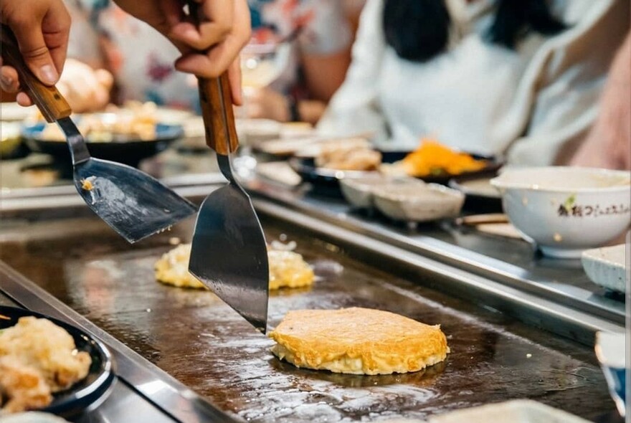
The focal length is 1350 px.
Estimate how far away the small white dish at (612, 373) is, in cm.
78.0
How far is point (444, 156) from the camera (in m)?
1.51
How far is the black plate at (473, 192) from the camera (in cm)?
138.1
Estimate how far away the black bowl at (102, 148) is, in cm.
165.8
